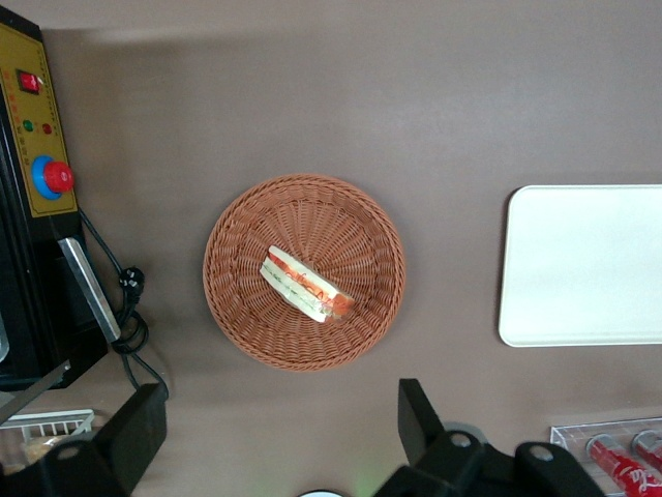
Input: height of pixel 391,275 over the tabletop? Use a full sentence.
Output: Measured up from the tabletop, pixel 391,275 is at 1.6 inches.
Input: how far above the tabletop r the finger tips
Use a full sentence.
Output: The fingertips are 18.5 inches off the tabletop.
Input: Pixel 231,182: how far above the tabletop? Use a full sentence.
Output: Relative to the tabletop, the height of pixel 231,182 is 0.0 inches.
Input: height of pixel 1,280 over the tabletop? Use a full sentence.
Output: Pixel 1,280 is 5.9 inches above the tabletop.
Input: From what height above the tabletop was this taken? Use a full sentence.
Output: The lens's height over the tabletop is 24.5 inches.
